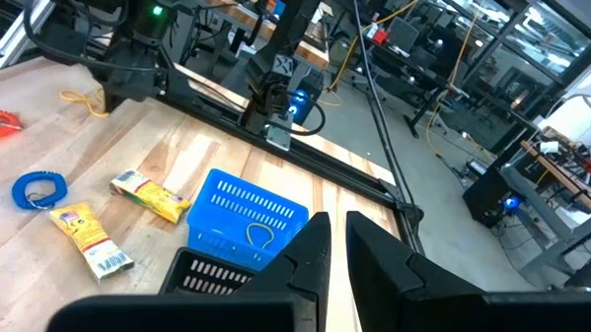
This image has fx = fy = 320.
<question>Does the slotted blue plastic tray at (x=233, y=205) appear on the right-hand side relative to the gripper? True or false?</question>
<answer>False</answer>
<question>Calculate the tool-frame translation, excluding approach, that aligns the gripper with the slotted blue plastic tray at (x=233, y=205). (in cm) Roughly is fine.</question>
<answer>It's 13 centimetres to the left and 15 centimetres down in the gripper's frame.</answer>
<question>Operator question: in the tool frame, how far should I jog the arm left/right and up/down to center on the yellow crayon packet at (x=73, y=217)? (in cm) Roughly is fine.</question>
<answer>The sideways and vertical offset from the gripper's axis to the yellow crayon packet at (x=73, y=217) is 26 centimetres to the left and 10 centimetres down.</answer>
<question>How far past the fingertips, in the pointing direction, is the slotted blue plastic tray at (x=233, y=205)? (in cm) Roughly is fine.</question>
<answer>Roughly 33 centimetres.</answer>
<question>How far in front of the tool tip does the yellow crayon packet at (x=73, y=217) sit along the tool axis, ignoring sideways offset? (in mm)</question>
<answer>About 195 millimetres.</answer>
